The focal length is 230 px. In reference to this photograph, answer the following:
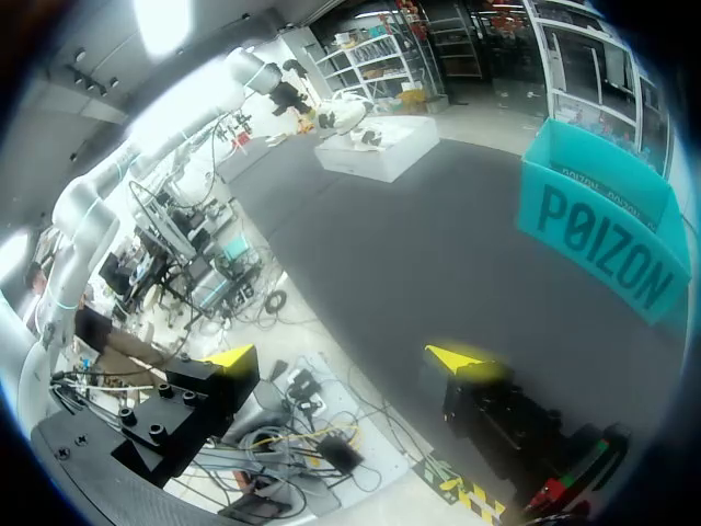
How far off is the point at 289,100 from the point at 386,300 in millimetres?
679

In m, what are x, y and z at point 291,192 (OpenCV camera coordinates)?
(-0.207, -0.296, 0.888)

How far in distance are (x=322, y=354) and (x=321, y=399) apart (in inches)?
11.38

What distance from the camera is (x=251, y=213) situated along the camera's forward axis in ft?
3.144

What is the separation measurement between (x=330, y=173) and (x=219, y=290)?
1585 mm

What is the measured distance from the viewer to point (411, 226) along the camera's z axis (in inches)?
19.56

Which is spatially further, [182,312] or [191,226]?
[191,226]

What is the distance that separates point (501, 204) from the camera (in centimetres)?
41.8

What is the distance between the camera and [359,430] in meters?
0.814

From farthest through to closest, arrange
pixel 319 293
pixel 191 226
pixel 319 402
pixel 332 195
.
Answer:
pixel 191 226 > pixel 319 402 > pixel 332 195 > pixel 319 293

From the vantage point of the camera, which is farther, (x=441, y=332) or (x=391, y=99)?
(x=391, y=99)

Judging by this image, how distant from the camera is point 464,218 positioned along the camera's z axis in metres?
0.442

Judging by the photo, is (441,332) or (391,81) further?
(391,81)

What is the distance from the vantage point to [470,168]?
53.1 cm

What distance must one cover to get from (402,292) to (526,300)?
227 millimetres

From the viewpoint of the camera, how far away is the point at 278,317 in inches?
62.23

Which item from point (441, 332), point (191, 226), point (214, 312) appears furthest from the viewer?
point (191, 226)

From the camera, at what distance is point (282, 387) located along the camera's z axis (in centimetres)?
108.8

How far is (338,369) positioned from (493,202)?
99.6 centimetres

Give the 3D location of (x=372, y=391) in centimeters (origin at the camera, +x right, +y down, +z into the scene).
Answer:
(13.5, 57.1, 93.1)

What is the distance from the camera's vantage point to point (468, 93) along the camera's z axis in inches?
114.84

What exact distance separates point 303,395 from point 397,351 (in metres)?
0.846

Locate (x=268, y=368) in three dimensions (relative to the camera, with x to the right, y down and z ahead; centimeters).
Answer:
(-47.3, 65.7, 131.7)
